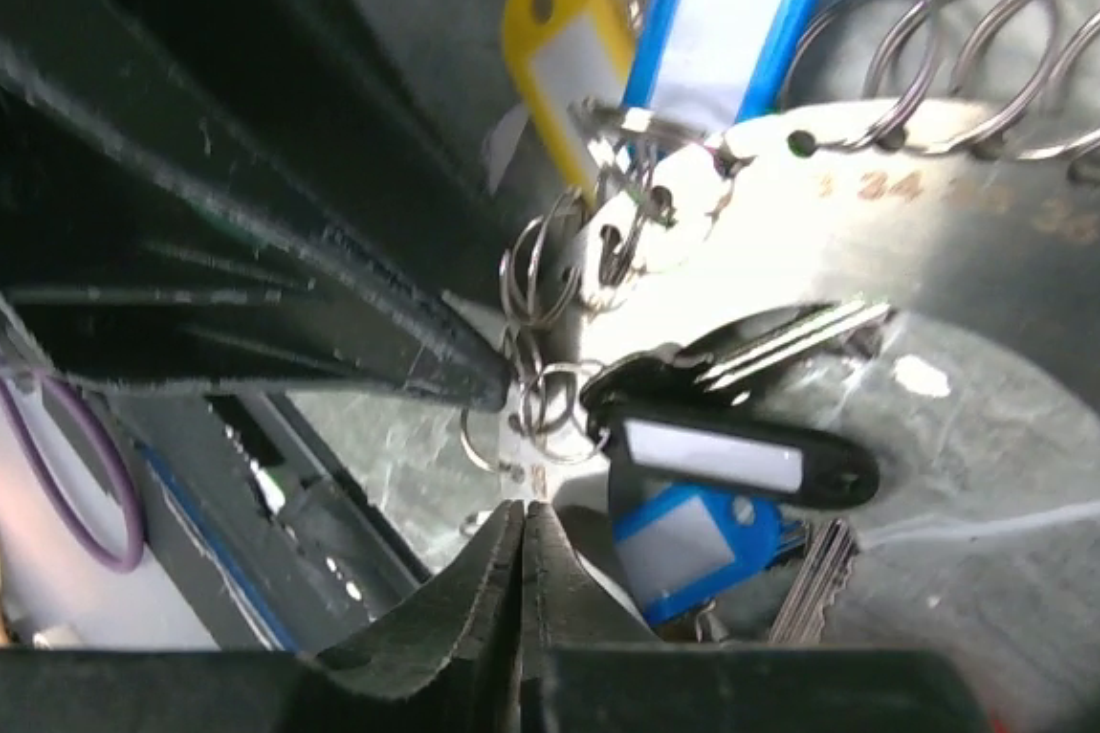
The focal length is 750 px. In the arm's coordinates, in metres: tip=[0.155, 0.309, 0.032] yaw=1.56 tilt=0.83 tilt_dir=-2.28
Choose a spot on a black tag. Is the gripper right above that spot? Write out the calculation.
Black tag: at (737, 462)
Going straight down, the gripper lands at: (550, 502)
Error right in the picture ≈ 0.040 m
Error up in the picture ≈ 0.020 m
Picture right, in the arm's axes = (cos(yaw), sin(yaw)) = (cos(1.56), sin(1.56)) = (0.011, 1.000)
Picture up, in the arm's axes = (-sin(yaw), cos(yaw)) = (-1.000, 0.011)
Move = error right × picture right + error up × picture up = 0.040 × (0.011, 1.000) + 0.020 × (-1.000, 0.011) = (-0.020, 0.040) m
New position = tip + move = (0.155, 0.309) + (-0.020, 0.040) = (0.135, 0.349) m
Length of the move = √((-0.020)² + 0.040²) = 0.045 m
Lined up (within 0.02 m)? 0.045 ≥ 0.02, so no
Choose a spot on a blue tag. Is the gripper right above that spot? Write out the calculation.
Blue tag: at (689, 544)
Going straight down, the gripper lands at: (550, 502)
Error right in the picture ≈ 0.027 m
Error up in the picture ≈ -0.004 m
Picture right, in the arm's axes = (cos(yaw), sin(yaw)) = (cos(1.56), sin(1.56)) = (0.011, 1.000)
Picture up, in the arm's axes = (-sin(yaw), cos(yaw)) = (-1.000, 0.011)
Move = error right × picture right + error up × picture up = 0.027 × (0.011, 1.000) + (-0.004) × (-1.000, 0.011) = (0.004, 0.027) m
New position = tip + move = (0.155, 0.309) + (0.004, 0.027) = (0.159, 0.336) m
Length of the move = √(0.004² + 0.027²) = 0.027 m
Lined up (within 0.02 m)? 0.027 ≥ 0.02, so no
